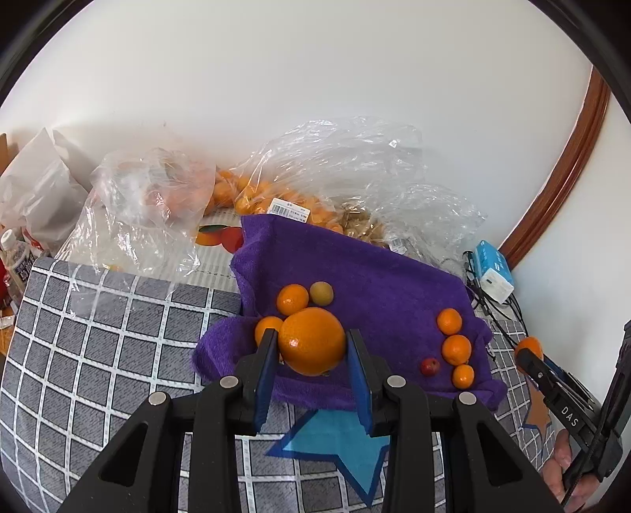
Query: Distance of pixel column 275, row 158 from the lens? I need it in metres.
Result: 0.32
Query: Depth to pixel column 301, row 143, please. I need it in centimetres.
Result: 31
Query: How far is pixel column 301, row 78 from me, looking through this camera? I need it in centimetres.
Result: 27
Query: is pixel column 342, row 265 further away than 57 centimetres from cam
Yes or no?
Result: no
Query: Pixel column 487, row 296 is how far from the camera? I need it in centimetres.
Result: 43
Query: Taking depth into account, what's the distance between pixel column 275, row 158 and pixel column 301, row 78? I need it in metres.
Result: 0.14
